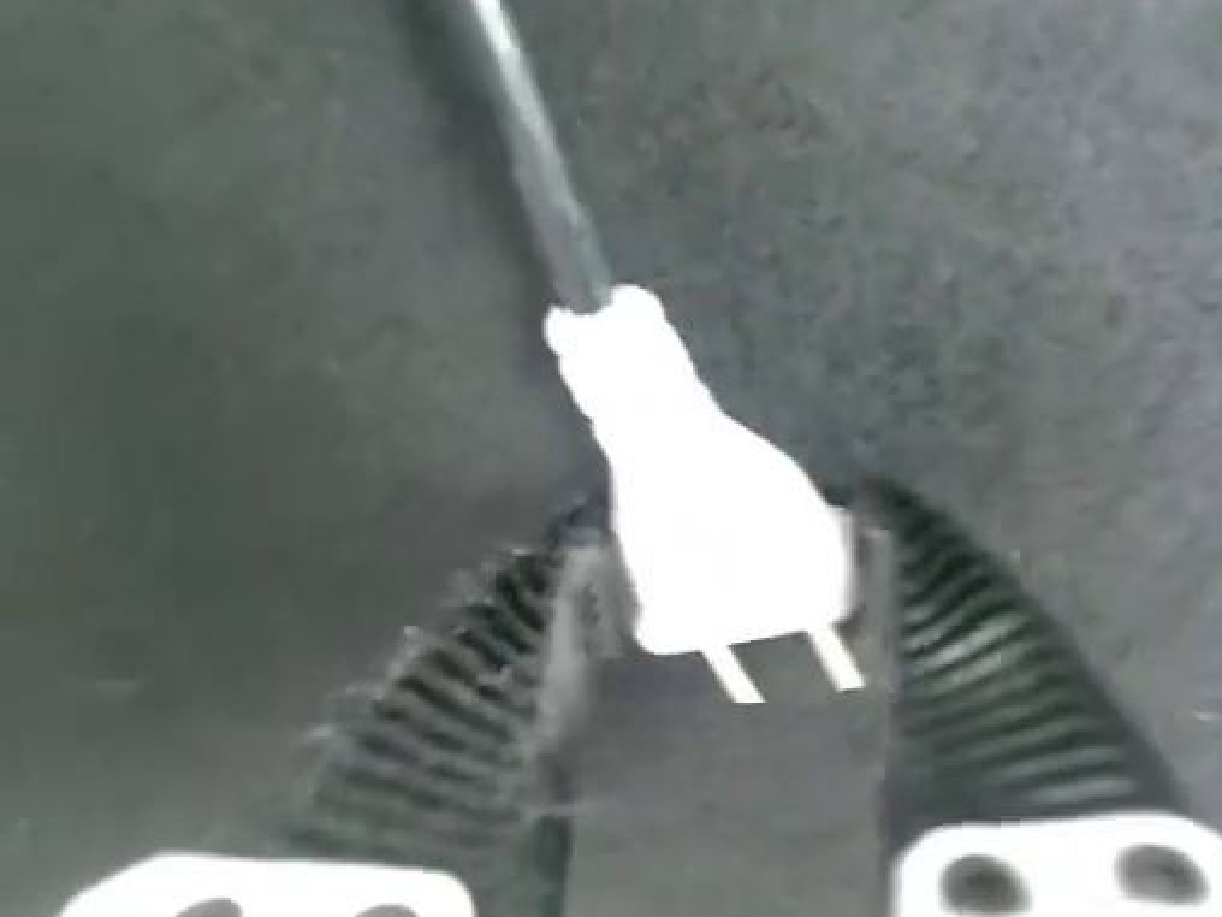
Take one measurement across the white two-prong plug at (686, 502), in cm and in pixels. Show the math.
Physical size ≈ 2.1 cm
Edge pixels: (611, 525), (800, 468)
Size in the image = √((800 − 611)² + (525 − 468)²) = 197 px
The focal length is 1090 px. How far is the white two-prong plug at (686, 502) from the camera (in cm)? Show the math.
Depth = focal length × physical size / size in the image = 1090 × 2.1 / 197 = 11.6 cm
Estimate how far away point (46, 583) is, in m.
0.12
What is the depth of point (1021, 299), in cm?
11.1
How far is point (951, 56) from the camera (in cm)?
10.0
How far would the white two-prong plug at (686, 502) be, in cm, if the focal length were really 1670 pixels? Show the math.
Depth = focal length × physical size / size in the image = 1670 × 2.1 / 197 = 17.8 cm
